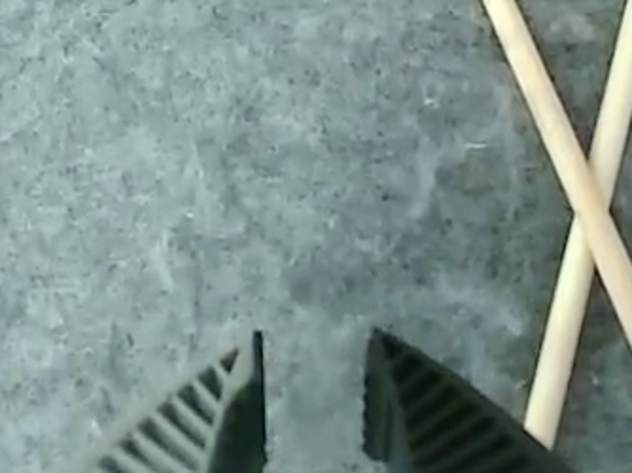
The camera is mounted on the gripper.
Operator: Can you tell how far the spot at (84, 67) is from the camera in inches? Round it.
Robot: 7 inches
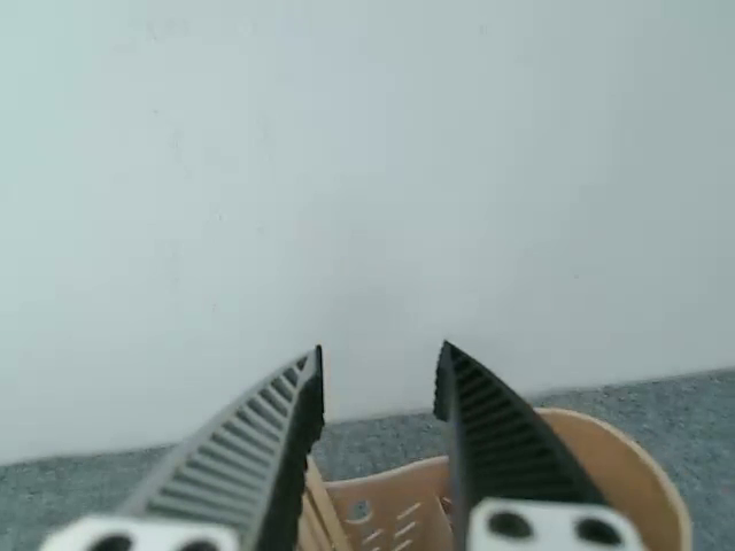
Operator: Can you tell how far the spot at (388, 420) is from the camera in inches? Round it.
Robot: 17 inches
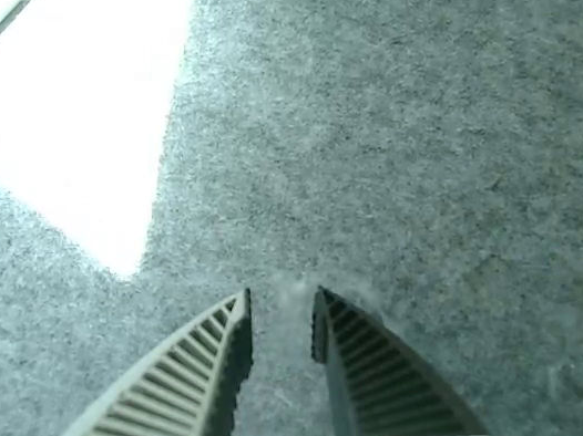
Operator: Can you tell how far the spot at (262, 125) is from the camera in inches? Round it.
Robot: 9 inches
